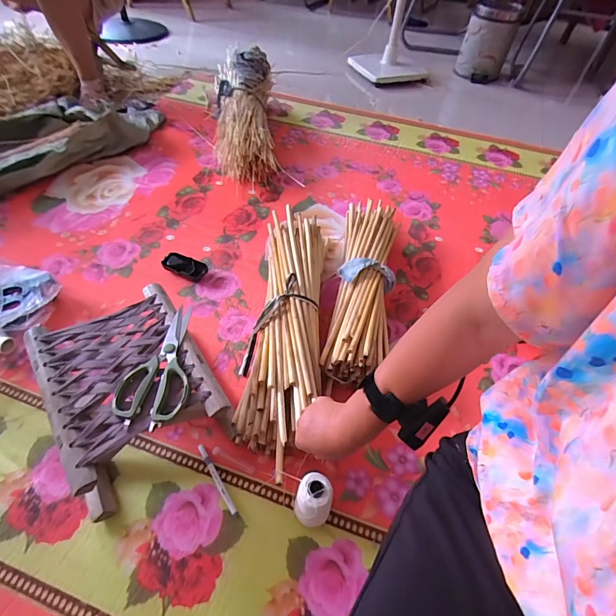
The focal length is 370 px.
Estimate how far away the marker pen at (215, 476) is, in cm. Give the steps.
Edges: (199, 445), (235, 516)
True span across the view ≈ 13.4 cm
Span in pixels = √((235 − 199)² + (516 − 445)²) = 80 px
Depth = focal length × true span ÷ span in pixels = 370 × 13.4 ÷ 80 = 62.0 cm
